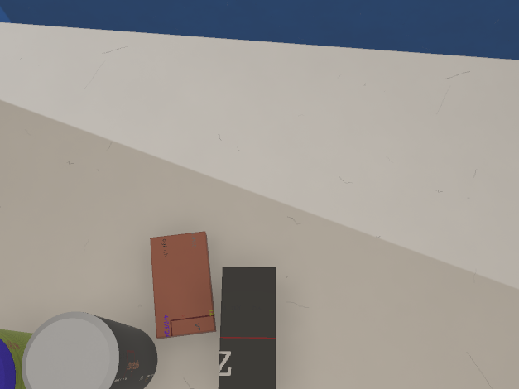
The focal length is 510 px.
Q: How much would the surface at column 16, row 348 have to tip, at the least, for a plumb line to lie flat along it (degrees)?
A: Approximately 0°.
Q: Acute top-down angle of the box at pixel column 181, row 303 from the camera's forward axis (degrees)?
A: Approximately 11°.
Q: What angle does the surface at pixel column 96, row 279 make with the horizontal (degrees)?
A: Approximately 0°.
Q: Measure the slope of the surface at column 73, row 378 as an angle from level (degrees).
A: Approximately 0°.
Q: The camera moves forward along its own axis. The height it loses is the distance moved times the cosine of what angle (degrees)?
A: Approximately 18°.
